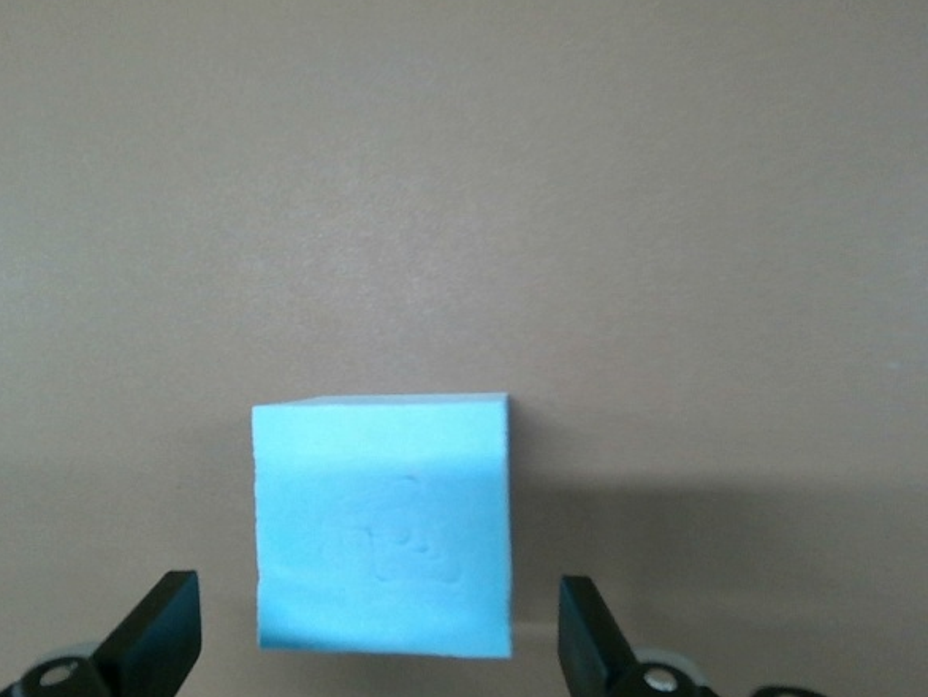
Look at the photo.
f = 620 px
Find: distance between gripper tips and the blue block seen at 382,525.
=> 3.0 cm.
